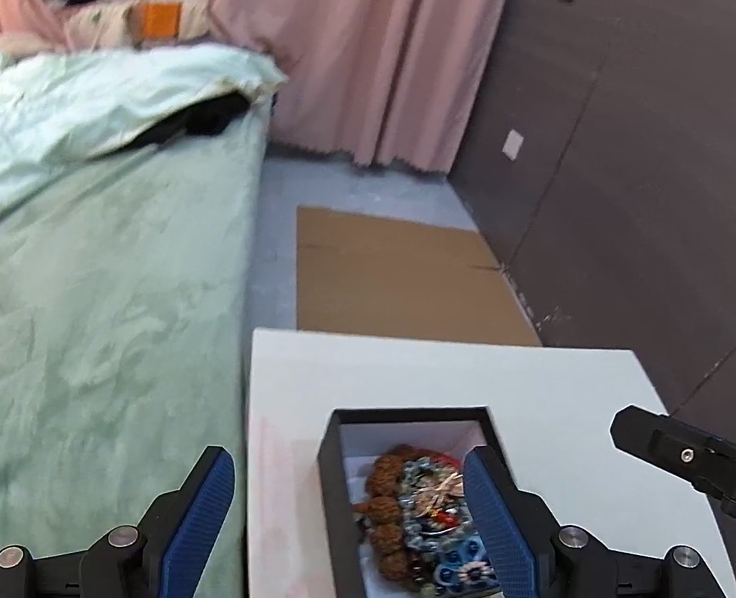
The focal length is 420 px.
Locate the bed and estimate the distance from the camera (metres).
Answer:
(22, 360), 0.253 metres

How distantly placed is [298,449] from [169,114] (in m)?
0.582

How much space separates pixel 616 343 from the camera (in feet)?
2.851

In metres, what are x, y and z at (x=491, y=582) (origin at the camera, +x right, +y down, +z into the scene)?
(0.070, 0.152, 0.185)

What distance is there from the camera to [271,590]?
19.3cm

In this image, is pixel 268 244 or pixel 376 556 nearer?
pixel 376 556

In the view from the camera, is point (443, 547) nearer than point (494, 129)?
Yes

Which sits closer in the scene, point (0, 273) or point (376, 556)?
point (376, 556)

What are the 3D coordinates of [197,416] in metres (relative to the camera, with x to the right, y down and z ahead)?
(-0.121, 0.082, 0.274)

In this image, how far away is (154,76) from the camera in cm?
60.5

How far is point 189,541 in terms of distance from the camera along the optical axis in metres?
0.073

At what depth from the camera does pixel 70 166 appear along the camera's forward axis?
48.5 centimetres

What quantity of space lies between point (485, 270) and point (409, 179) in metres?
0.633

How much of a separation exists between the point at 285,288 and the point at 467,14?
4.058ft

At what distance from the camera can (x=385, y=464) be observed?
0.249 meters

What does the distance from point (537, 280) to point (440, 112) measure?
81.5 centimetres

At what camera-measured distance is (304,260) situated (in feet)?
3.882

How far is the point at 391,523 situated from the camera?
21.5 cm
